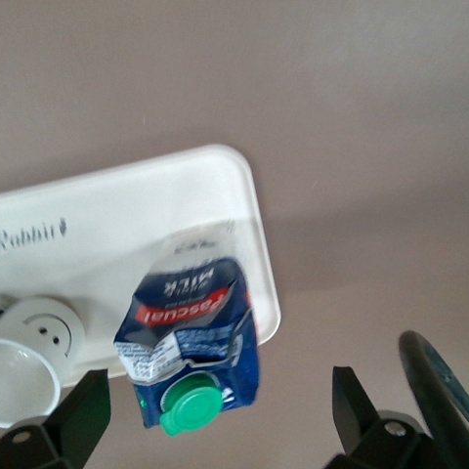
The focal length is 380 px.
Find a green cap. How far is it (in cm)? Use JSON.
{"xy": [191, 405], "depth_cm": 19.5}
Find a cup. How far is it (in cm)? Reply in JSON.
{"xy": [5, 375], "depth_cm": 35.7}
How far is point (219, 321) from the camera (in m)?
0.224
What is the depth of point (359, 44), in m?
0.340
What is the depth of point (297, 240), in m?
0.400
